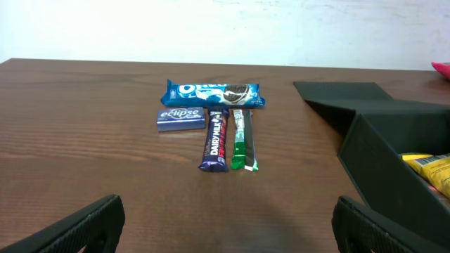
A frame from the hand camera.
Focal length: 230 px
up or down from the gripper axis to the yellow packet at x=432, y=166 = Down
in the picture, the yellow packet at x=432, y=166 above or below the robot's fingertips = Above
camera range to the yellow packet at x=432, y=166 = 29.7 cm
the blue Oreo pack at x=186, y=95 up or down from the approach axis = Down
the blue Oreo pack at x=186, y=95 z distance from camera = 41.1 cm
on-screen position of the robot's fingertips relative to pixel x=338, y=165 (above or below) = Below
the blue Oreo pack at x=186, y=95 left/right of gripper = Left
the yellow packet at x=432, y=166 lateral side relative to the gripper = Right
